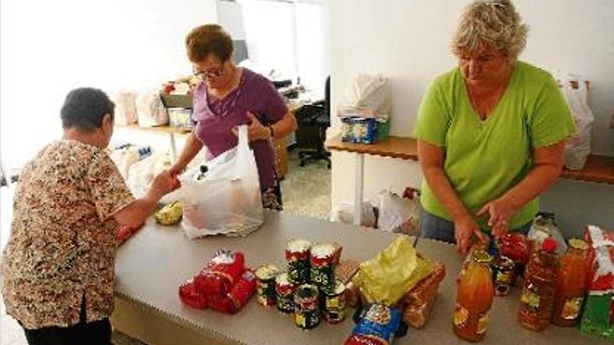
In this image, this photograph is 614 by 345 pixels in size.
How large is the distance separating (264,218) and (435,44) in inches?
61.9

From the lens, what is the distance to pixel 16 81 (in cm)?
435

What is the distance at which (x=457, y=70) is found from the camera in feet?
4.42

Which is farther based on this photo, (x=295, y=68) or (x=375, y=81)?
(x=295, y=68)

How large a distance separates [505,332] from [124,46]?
4.44 metres

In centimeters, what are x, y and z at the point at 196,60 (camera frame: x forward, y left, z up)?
(163, 40, 40)

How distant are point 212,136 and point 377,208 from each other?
138 centimetres

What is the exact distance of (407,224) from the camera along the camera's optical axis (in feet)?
8.26

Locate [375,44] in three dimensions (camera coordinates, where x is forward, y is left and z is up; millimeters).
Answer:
(2773, -420, 785)

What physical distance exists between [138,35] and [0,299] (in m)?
2.72

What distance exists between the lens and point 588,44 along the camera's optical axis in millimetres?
2223

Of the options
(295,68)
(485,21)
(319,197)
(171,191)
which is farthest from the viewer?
(295,68)

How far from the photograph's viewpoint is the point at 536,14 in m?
2.30

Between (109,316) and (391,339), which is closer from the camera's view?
(391,339)

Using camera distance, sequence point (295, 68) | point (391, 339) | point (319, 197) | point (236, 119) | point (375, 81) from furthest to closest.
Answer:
point (295, 68), point (319, 197), point (375, 81), point (236, 119), point (391, 339)

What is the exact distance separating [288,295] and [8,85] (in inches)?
173

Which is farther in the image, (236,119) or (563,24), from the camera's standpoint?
(563,24)

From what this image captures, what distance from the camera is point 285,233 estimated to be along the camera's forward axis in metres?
1.54

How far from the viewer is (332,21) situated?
9.46 feet

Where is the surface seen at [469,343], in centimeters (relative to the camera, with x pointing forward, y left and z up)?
(100, -36, -38)

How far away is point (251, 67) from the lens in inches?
203

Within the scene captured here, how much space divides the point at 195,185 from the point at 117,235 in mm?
279

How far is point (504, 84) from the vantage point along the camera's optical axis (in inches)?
50.8
